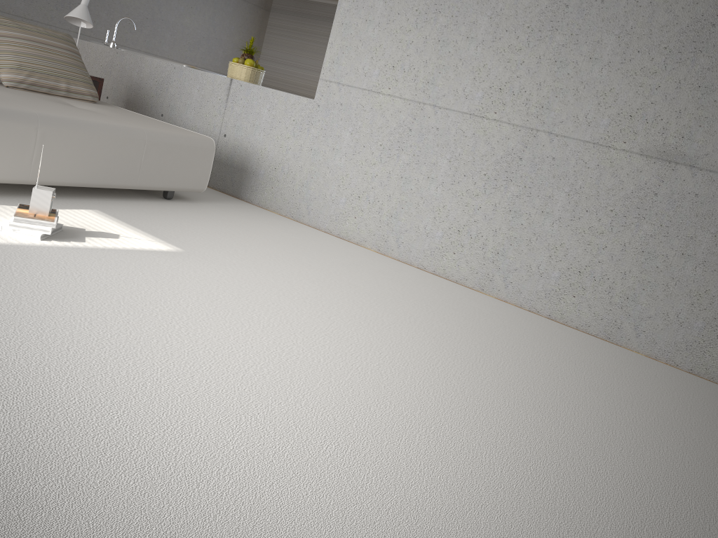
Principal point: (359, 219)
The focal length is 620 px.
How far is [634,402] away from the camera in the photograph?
294 cm

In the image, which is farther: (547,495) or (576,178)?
(576,178)

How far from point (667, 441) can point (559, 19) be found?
2.72m

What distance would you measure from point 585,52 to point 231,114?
3.06 meters

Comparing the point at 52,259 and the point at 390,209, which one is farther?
the point at 390,209

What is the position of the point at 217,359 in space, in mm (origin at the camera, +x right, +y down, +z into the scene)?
(-508, 503, 2230)

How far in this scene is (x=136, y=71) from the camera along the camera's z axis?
20.4ft

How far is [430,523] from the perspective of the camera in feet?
5.26

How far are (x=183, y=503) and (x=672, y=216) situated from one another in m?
3.35

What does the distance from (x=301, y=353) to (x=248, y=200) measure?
10.4 ft

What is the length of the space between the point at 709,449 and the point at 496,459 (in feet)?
3.90

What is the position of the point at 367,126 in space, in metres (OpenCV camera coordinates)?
(0.07, -0.73, 4.86)

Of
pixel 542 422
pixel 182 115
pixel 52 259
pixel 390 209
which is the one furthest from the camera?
pixel 182 115

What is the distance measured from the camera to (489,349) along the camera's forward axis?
3147 mm

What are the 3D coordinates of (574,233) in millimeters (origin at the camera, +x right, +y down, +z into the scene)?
(1411, 93, 4058)

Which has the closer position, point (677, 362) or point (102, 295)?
point (102, 295)

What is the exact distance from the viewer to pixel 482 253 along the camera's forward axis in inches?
172

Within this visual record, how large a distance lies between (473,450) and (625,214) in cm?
239

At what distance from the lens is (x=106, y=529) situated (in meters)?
1.30

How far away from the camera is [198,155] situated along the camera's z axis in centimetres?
470

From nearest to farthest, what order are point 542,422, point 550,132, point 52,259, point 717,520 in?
point 717,520 < point 542,422 < point 52,259 < point 550,132

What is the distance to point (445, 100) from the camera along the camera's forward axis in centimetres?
452

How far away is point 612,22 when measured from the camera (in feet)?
12.9
